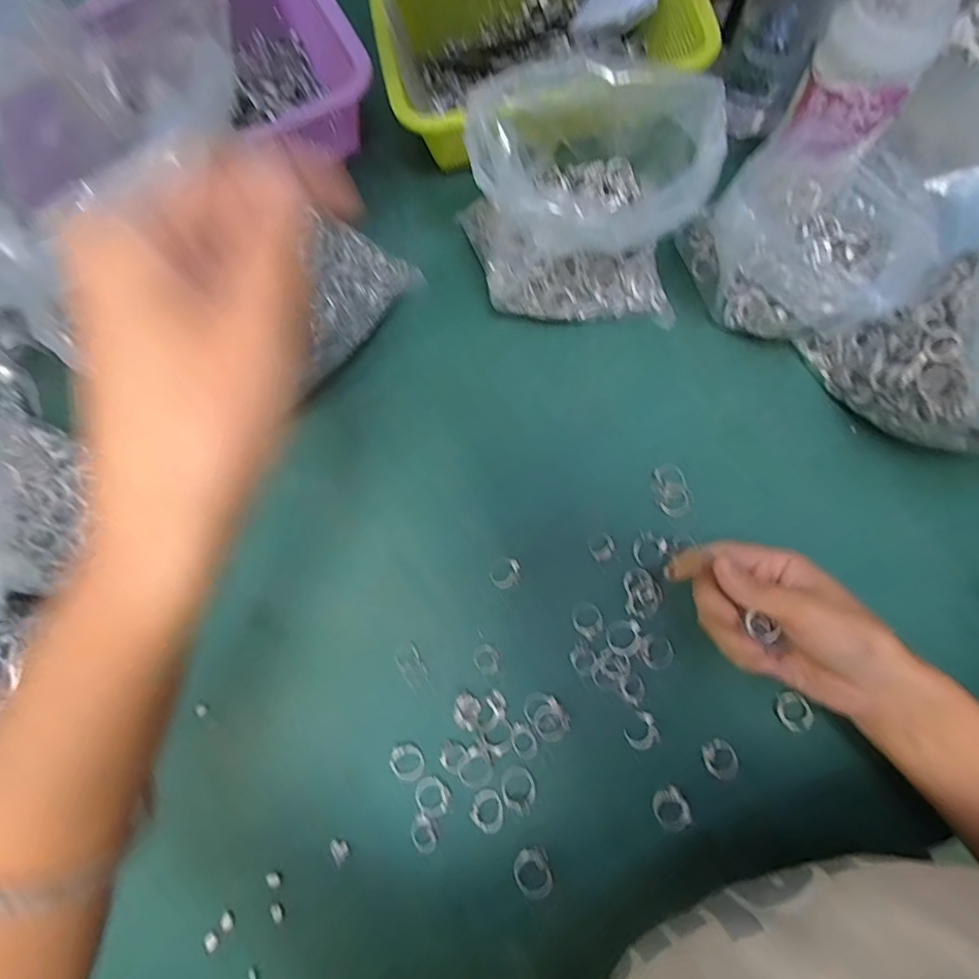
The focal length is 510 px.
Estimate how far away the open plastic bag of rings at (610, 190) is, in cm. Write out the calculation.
Endpoints: (592, 51), (592, 320)
Actual size ~ 19.6 cm
Apparent size = 320 - 51 = 269 px
Distance from the camera = focal length * actual size / apparent size = 510 * 19.6 / 269 = 37.2 cm
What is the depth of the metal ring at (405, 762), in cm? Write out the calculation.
Endpoints: (407, 742), (407, 782)
Actual size ~ 2.8 cm
Apparent size = 782 - 742 = 40 px
Distance from the camera = focal length * actual size / apparent size = 510 * 2.8 / 40 = 35.7 cm
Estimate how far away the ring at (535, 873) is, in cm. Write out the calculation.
Endpoints: (534, 846), (533, 901)
Actual size ~ 3.5 cm
Apparent size = sqrt((534 - 533)**2 + (901 - 846)**2) = 55 px
Distance from the camera = focal length * actual size / apparent size = 510 * 3.5 / 55 = 32.5 cm
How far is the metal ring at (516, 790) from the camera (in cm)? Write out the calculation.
Endpoints: (518, 765), (518, 814)
Actual size ~ 3.3 cm
Apparent size = 814 - 765 = 49 px
Distance from the camera = focal length * actual size / apparent size = 510 * 3.3 / 49 = 34.3 cm
